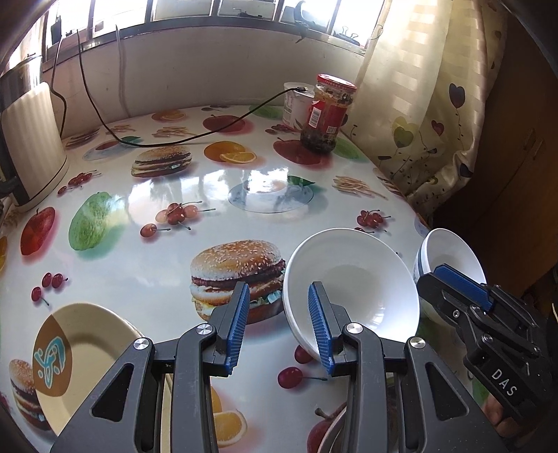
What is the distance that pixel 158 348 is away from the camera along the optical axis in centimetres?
6.7

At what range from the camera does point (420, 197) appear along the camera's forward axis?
0.461 metres

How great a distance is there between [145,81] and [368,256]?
51.5cm

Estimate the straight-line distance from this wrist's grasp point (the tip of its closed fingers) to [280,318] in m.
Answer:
0.059

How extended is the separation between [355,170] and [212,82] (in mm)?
363

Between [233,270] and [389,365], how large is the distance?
0.158 metres

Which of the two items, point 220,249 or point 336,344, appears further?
point 220,249

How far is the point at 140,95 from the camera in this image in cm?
32.4

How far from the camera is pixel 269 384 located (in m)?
0.140

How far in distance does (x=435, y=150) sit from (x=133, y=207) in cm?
67.1

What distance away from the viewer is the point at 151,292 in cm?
16.3

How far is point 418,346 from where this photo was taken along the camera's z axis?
6.1cm

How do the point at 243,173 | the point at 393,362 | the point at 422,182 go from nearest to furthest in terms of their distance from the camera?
1. the point at 393,362
2. the point at 243,173
3. the point at 422,182

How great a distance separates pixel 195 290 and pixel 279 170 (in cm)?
20.3

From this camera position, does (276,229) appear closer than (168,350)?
No

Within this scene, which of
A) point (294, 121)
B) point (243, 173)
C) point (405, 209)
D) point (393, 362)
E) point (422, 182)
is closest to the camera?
point (393, 362)

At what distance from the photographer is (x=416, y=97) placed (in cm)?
32.4

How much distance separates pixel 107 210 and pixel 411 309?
0.329 m

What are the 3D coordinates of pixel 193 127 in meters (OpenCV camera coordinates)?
(-0.156, -0.201, 0.344)

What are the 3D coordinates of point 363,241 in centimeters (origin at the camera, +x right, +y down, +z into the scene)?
(7.1, 0.6, 16.8)

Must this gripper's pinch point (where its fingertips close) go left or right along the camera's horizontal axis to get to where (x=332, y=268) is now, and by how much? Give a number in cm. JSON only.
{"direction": "right", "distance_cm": 4.3}

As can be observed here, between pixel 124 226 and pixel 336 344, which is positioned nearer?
pixel 336 344

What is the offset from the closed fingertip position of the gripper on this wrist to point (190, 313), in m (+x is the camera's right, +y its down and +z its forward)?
(-0.073, 0.032, 0.031)

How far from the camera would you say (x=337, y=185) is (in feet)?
1.003

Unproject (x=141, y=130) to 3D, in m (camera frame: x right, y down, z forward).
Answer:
(-0.262, -0.199, 0.316)

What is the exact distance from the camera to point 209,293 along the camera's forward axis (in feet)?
0.576

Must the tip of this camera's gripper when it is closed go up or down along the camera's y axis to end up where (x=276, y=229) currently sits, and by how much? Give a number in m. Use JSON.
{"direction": "up", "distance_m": 0.040}
